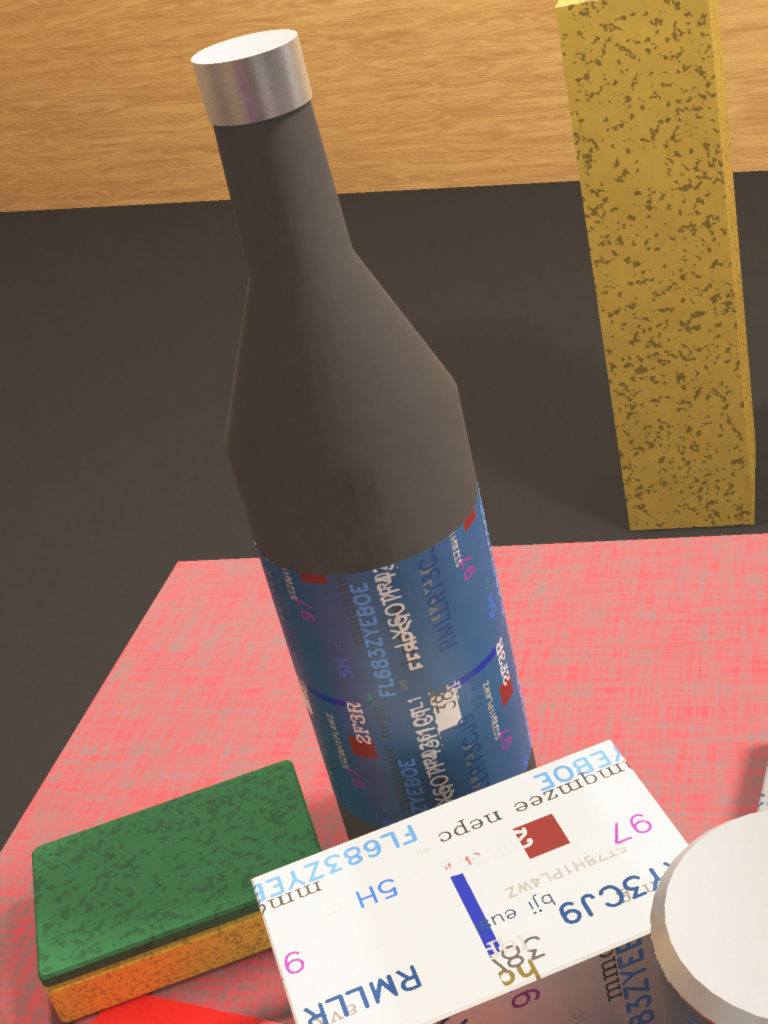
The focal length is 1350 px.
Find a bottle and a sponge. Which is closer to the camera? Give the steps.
Bottle: at (355, 475), depth ~ 39.7 cm
Sponge: at (164, 889), depth ~ 49.3 cm
Depths: 39.7 < 49.3
Answer: bottle
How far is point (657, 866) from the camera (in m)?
0.401
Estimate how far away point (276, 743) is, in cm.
59.1
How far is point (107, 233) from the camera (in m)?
4.137
